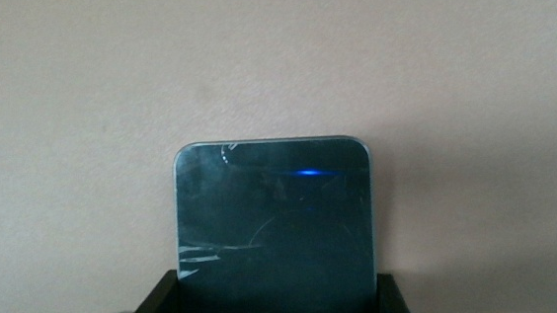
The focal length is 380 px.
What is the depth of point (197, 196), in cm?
14.0
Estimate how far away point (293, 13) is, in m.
0.159
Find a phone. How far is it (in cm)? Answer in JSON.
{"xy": [277, 235], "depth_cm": 13.8}
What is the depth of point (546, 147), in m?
0.145
